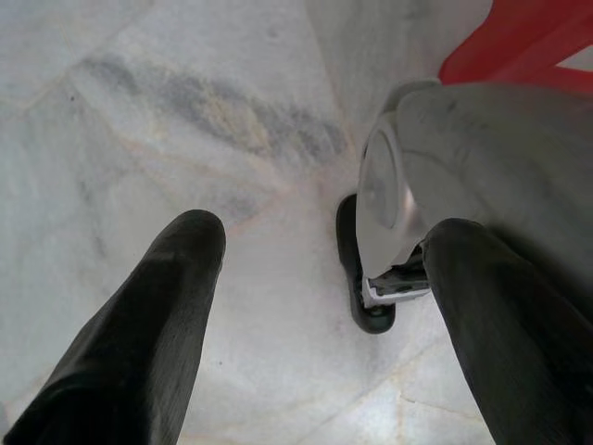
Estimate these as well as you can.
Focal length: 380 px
the spot at pixel (210, 25) camera range:
52.9 cm.
deeper object, the spot at pixel (544, 48) vs the spot at pixel (184, 110):
The spot at pixel (184, 110).
deeper of the spot at pixel (30, 128) and the spot at pixel (512, 245):
The spot at pixel (30, 128).
